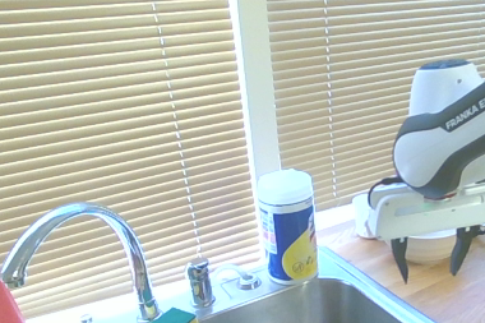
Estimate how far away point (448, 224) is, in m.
0.77
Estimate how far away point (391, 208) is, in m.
0.74
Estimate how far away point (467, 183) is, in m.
0.59
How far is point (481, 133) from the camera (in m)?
0.50
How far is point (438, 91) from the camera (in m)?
0.65
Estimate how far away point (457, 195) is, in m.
0.75
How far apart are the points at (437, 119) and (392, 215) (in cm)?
22.7
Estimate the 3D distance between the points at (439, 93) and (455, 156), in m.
0.14
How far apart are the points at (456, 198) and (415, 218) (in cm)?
6.8
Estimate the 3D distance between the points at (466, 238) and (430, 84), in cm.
27.1
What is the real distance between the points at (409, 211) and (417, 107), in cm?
15.7
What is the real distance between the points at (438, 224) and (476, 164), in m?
0.21
